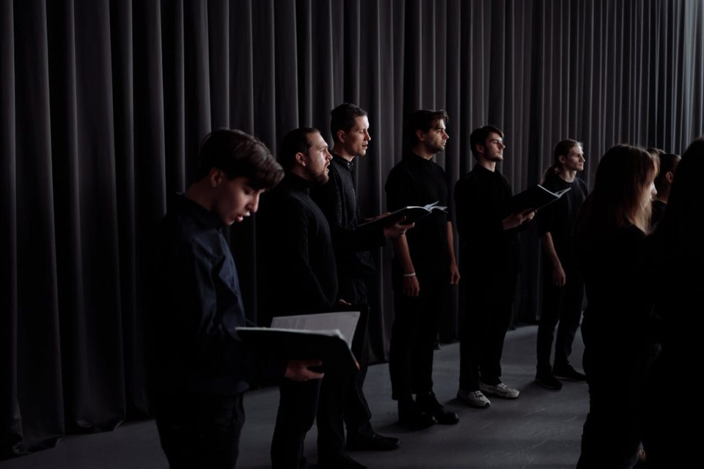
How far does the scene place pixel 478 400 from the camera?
3498 millimetres

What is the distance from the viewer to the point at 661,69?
283 inches

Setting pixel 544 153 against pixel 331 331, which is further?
pixel 544 153

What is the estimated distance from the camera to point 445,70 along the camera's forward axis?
16.1 ft

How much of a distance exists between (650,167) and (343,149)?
1.25 m

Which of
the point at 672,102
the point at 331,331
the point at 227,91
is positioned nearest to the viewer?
the point at 331,331

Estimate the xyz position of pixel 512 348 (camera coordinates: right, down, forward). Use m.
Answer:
(1.07, 0.76, 4.84)

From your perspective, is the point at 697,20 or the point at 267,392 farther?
the point at 697,20

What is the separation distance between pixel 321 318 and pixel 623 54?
18.7ft

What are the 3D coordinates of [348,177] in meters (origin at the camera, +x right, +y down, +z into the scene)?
(-0.01, -0.23, 2.92)

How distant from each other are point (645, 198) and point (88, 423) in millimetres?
2420

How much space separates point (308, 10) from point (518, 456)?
2.53 metres

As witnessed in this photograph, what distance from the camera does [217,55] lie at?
3576mm

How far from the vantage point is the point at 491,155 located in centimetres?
359

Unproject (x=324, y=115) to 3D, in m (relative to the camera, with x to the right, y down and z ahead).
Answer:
(-0.15, -0.67, 4.09)

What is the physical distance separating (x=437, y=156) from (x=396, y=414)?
1.98 m

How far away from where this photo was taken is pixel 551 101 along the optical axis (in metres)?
5.72

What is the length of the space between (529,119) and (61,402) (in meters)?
4.01

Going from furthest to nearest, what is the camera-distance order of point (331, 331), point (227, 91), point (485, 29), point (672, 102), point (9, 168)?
point (672, 102)
point (485, 29)
point (227, 91)
point (9, 168)
point (331, 331)

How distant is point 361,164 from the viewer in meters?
4.41

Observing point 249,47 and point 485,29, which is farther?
point 485,29

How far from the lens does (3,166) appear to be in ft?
9.29

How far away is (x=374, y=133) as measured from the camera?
4.41 metres
